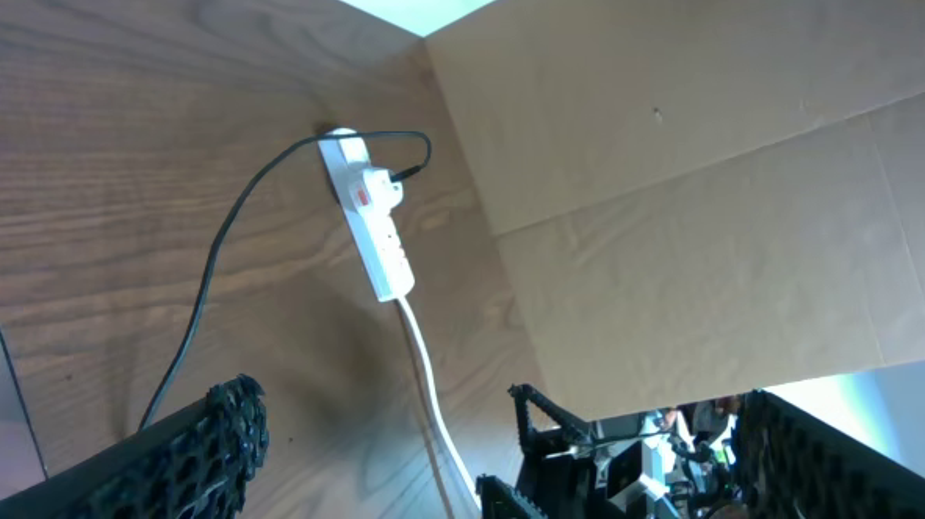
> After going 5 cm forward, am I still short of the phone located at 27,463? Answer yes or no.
yes
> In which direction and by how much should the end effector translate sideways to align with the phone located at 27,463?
left: 0.247 m
